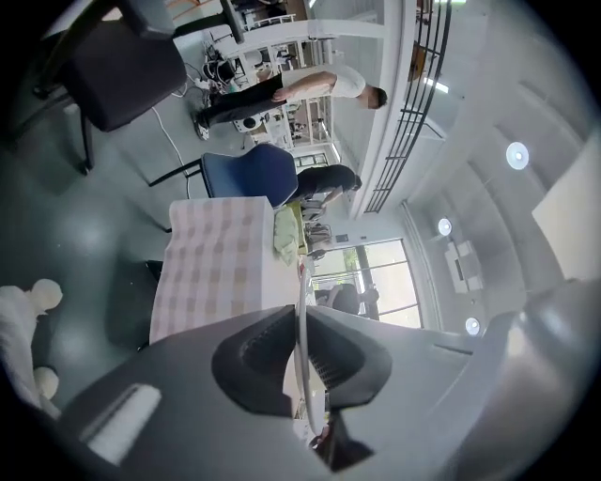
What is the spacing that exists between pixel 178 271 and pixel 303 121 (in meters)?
3.012

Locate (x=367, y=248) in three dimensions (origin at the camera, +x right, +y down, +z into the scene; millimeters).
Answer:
(2358, 409, 4761)

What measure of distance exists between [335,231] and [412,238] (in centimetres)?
285.5

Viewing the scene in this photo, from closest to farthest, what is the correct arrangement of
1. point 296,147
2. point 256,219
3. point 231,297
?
point 231,297
point 256,219
point 296,147

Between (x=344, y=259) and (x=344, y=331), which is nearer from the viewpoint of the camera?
(x=344, y=331)

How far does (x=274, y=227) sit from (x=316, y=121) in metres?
2.842

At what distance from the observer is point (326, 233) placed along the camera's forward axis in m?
4.640

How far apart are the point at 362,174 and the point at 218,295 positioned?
148.40 inches

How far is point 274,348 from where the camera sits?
0.253 feet

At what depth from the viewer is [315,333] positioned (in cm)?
8.3

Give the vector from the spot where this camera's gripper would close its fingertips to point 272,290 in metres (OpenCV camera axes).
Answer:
(-0.077, 0.078, 0.222)

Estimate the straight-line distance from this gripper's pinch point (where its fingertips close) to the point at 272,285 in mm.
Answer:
250

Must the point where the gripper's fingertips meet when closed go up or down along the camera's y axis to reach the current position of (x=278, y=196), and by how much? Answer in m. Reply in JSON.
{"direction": "up", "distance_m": 0.324}

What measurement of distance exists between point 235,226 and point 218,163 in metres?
0.512

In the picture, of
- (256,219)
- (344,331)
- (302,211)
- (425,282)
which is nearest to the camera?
(344,331)

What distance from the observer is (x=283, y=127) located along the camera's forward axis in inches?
90.06

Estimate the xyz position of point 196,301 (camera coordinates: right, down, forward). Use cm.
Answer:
(-24.1, 14.8, 26.9)

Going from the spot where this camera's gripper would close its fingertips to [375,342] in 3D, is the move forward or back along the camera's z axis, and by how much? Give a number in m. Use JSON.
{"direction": "back", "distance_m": 0.056}

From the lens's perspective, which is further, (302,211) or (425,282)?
(425,282)

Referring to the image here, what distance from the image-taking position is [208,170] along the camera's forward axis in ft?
1.823

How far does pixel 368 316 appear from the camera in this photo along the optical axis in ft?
11.874

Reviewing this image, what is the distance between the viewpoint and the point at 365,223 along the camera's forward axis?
4.935 meters

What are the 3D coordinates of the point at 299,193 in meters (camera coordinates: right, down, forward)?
(-0.024, -0.531, 1.671)

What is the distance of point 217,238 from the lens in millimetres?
339

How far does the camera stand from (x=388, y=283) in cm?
421.6

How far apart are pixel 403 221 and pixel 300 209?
189.60 inches
